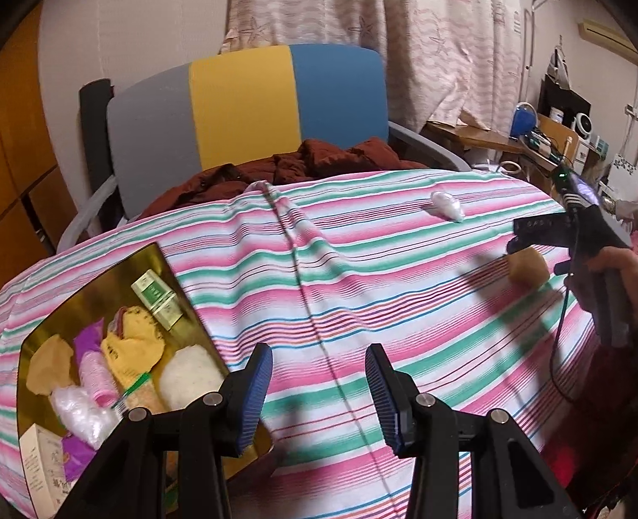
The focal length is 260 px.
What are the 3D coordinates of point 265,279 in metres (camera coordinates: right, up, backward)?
(-0.059, -0.022, -0.285)

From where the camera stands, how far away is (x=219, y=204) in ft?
1.482

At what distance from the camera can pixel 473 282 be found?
0.294 metres

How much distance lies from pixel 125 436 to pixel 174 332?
218mm

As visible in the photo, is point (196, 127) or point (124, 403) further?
point (196, 127)

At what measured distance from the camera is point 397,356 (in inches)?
8.54

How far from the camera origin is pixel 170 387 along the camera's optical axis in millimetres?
152

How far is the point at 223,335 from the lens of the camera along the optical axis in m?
0.247

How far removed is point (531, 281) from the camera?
270 millimetres

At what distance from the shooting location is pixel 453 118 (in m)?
0.944

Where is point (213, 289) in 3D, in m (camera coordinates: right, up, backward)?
(-0.125, -0.034, -0.291)

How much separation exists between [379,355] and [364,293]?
17.1 centimetres

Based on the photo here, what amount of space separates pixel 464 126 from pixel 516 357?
4.054 feet

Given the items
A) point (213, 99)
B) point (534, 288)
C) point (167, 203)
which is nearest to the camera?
point (534, 288)

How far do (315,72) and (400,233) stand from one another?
2.664 ft

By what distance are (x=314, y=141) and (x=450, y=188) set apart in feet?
1.602

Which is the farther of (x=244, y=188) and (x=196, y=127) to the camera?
(x=196, y=127)

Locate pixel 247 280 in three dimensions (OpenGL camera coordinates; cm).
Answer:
(-8.2, -2.4, -29.1)

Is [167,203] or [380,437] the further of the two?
[167,203]

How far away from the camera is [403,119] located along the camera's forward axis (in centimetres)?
99.1

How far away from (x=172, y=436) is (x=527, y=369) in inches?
11.99

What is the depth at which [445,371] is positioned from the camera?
0.203 meters

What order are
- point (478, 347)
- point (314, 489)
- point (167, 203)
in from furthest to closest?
point (167, 203)
point (478, 347)
point (314, 489)
